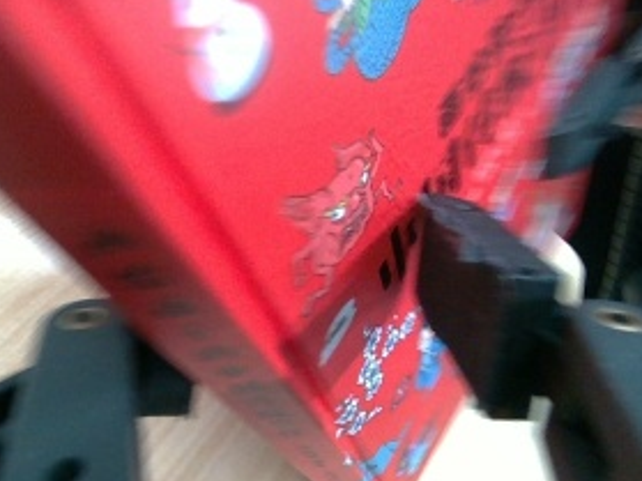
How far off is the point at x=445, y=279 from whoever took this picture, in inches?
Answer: Its depth is about 3.7in.
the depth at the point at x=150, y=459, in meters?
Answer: 0.194m or so.
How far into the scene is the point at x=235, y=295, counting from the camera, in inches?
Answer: It's 3.1in away.
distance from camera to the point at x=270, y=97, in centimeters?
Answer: About 6.7cm.
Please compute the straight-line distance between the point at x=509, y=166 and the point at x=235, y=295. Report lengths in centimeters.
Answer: That's roughly 11.4cm.
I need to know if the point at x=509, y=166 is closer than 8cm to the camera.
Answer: No.
